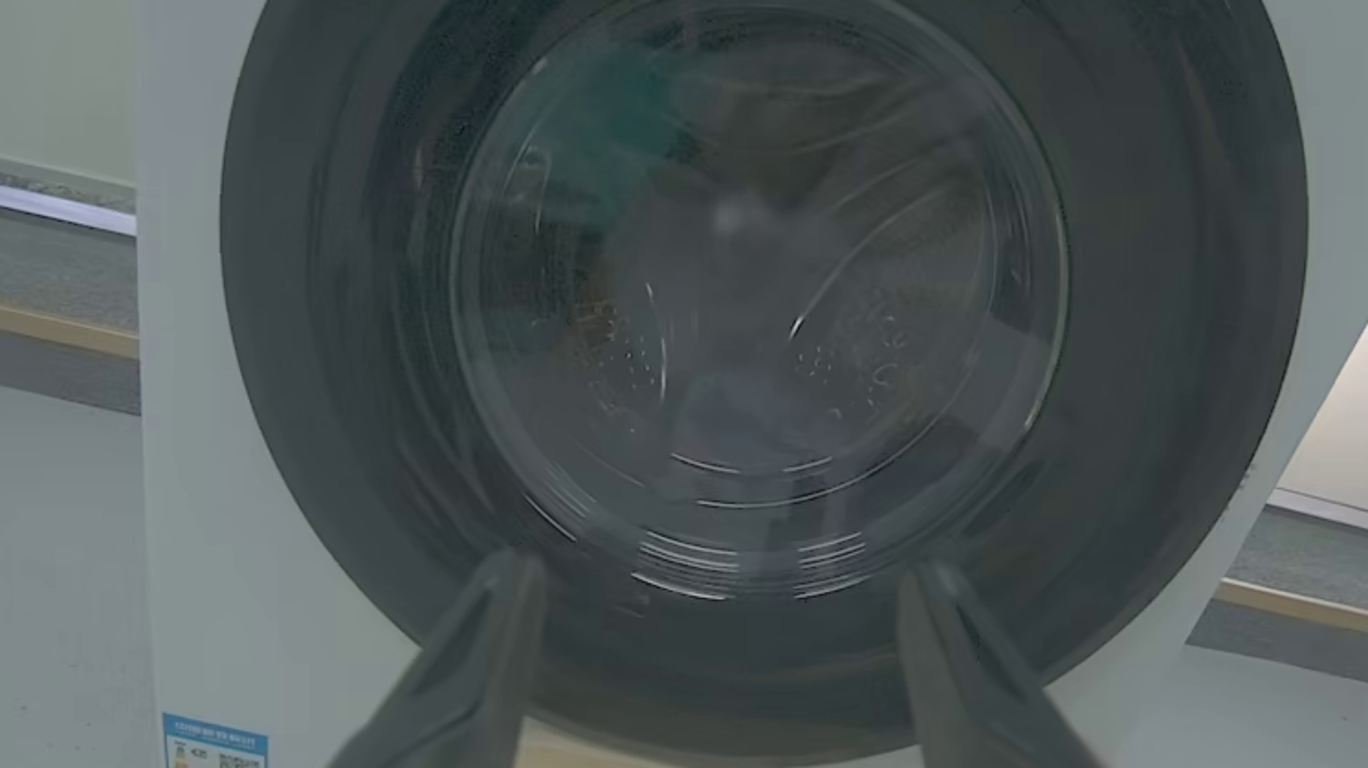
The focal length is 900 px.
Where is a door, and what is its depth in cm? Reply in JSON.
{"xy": [1189, 301], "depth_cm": 40.2}
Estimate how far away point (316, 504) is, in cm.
41.3
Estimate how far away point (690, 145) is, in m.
0.41
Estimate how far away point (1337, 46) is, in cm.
37.7
